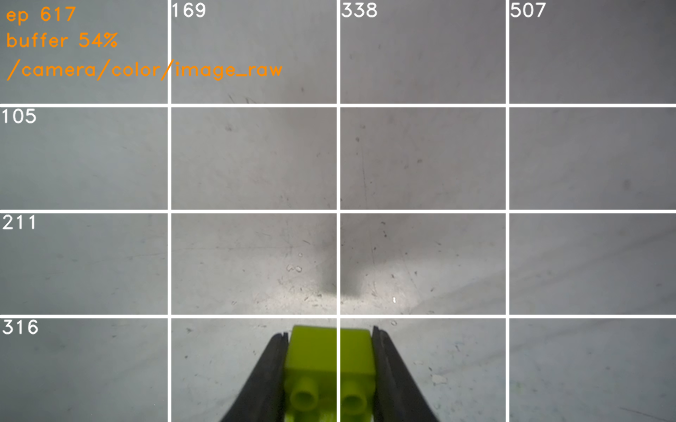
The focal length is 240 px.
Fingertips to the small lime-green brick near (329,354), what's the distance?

The small lime-green brick near (329,354) lies roughly 1.5cm from the fingertips.

